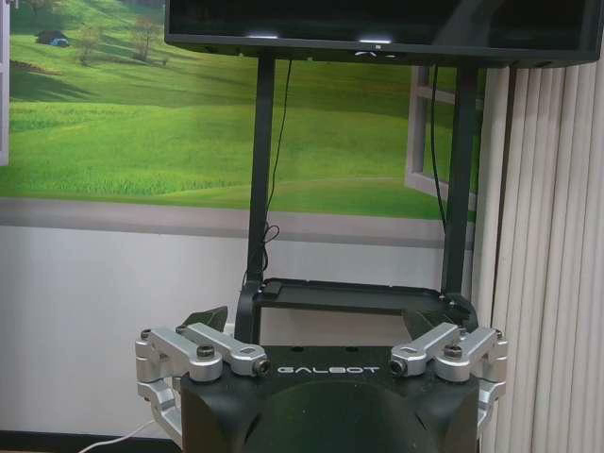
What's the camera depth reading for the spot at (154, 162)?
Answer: About 107.6 centimetres.
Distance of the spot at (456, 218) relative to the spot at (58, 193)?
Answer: About 113.0 centimetres.
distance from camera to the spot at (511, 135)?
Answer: About 95.1 centimetres.
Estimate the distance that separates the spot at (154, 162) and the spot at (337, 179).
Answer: About 53.9 centimetres.
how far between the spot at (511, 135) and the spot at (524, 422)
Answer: About 76.0 centimetres.
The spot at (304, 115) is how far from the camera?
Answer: About 107.0 centimetres.
